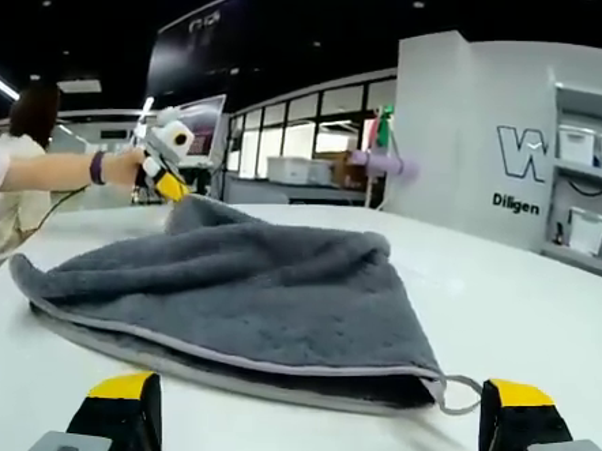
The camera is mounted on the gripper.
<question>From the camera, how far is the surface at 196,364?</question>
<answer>Around 150 millimetres.</answer>
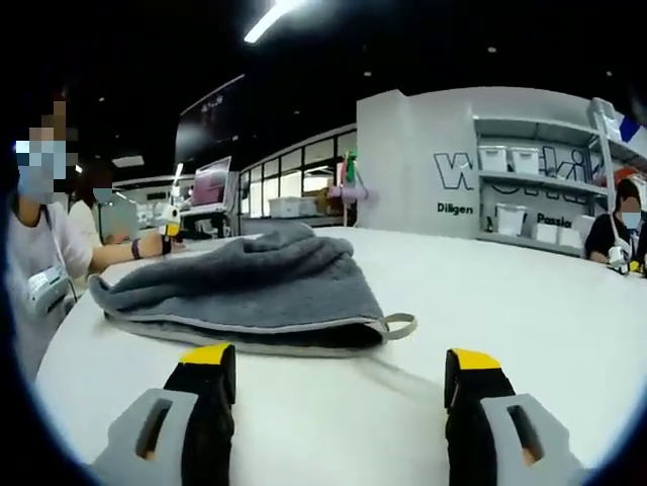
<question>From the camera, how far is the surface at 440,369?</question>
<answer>Around 114 millimetres.</answer>
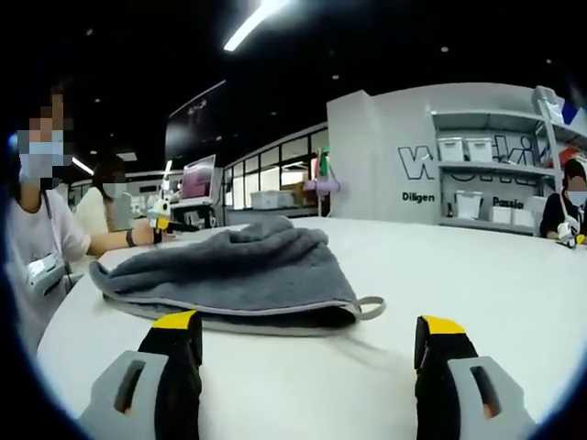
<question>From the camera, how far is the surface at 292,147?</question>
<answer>Around 4503 millimetres.</answer>
